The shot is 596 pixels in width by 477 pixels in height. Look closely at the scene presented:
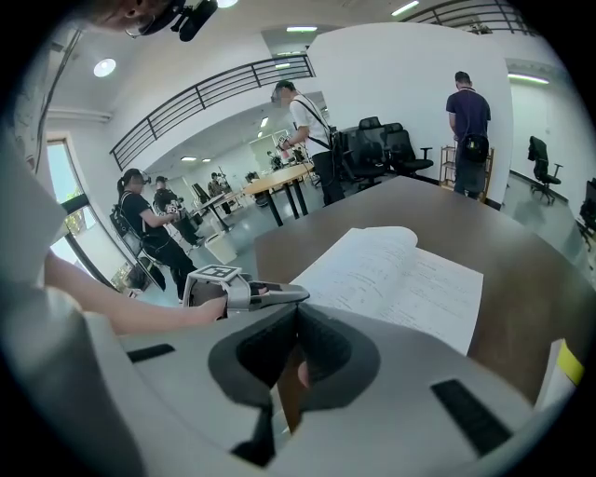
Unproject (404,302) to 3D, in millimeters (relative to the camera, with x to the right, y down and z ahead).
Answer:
(197, 118, 209)

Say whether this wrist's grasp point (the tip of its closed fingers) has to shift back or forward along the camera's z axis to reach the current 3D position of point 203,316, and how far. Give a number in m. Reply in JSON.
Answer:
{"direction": "forward", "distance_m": 0.043}

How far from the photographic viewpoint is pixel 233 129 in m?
3.375

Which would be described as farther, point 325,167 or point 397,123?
point 397,123

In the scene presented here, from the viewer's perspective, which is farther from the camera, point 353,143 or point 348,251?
point 353,143

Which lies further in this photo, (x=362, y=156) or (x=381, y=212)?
(x=362, y=156)

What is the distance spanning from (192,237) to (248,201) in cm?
191.6

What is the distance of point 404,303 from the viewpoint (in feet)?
0.680

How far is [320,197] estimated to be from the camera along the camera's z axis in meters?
2.730

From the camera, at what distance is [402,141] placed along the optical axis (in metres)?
1.721

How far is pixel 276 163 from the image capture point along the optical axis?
388.7 centimetres

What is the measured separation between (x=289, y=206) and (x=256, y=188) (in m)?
1.403

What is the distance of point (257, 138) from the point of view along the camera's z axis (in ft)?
12.887

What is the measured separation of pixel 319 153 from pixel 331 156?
0.124 m

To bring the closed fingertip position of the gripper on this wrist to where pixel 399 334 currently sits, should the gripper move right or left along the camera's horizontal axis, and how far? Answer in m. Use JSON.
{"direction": "right", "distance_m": 0.059}

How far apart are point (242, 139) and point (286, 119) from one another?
157.2cm

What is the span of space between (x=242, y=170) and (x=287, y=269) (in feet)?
15.511

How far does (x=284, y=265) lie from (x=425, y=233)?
40.8 cm

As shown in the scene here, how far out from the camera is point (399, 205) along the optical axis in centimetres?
44.0

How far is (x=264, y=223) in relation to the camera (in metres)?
2.710

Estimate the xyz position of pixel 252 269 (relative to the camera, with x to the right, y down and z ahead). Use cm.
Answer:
(-56.8, 40.6, 173.1)

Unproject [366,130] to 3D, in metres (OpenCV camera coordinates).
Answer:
(1.120, -1.737, 1.823)

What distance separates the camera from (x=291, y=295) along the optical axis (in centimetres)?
21.4

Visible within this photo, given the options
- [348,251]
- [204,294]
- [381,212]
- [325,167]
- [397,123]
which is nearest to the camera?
[204,294]

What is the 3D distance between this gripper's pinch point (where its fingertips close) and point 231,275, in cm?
13.7

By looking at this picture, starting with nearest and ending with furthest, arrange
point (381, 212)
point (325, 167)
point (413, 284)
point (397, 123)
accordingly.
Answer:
point (413, 284) → point (381, 212) → point (325, 167) → point (397, 123)

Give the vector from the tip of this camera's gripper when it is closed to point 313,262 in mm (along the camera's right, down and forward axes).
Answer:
(50, 12, 263)
